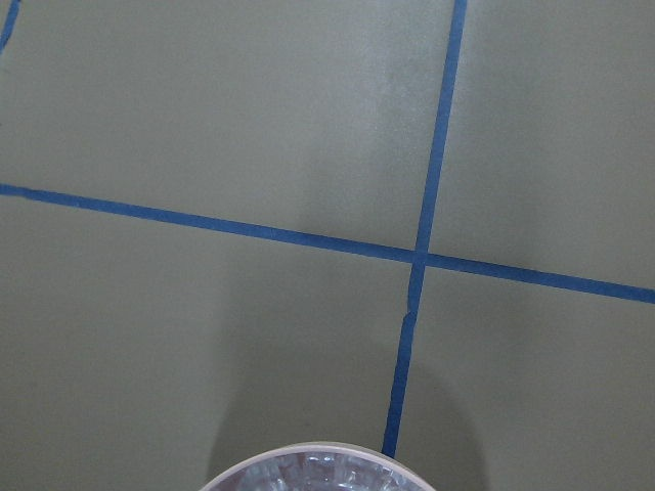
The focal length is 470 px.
distance from camera to pixel (117, 176)? Give it in cm. 40.2 cm
what depth is pixel (197, 360) at
Give it in cm. 37.4 cm
Based on this photo, what's the distance between pixel (297, 90) and pixel (159, 429)? Give it in cm. 29.4 cm
Report the depth value at pixel (198, 338). Give it in cm. 37.6 cm
